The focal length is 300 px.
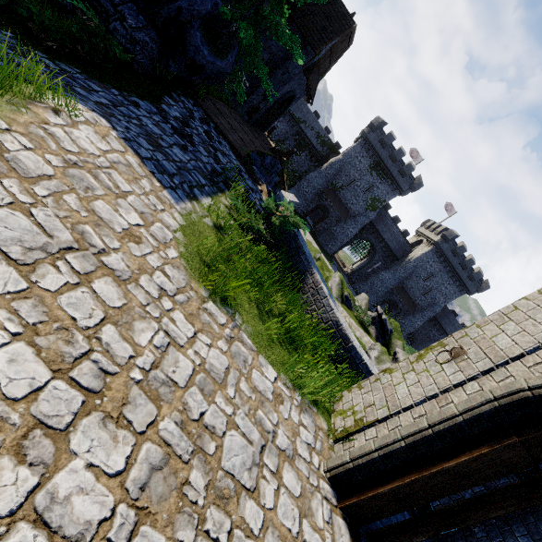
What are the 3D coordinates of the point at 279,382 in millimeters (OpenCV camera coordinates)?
(128, 1617, 4230)

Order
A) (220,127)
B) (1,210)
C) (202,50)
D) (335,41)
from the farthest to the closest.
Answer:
(335,41) > (220,127) > (202,50) > (1,210)

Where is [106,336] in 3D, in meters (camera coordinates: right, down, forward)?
(-1.37, 0.55, 2.52)

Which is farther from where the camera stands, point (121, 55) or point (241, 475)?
point (121, 55)

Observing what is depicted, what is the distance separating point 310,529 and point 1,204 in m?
4.19

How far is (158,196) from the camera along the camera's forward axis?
15.2 feet

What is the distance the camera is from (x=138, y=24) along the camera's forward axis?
8.83 meters

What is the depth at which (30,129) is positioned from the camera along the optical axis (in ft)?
10.9

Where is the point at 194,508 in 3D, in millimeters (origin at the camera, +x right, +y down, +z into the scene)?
(-577, 1802, 2228)

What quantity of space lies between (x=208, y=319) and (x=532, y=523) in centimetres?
596

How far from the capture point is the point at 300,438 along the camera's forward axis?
3827mm

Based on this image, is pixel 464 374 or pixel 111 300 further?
pixel 464 374

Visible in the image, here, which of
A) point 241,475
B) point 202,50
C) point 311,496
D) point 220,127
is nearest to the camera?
point 241,475

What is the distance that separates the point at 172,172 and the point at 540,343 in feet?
20.2

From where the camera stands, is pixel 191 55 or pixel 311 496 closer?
pixel 311 496

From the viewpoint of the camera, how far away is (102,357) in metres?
2.38

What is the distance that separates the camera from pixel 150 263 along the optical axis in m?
3.55

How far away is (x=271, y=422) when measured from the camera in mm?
3565

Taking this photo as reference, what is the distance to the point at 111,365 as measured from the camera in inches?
94.4

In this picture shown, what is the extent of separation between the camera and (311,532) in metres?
3.00

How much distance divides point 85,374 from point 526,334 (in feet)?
15.9

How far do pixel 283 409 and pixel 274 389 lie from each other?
284 mm

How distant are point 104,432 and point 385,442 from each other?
121 inches
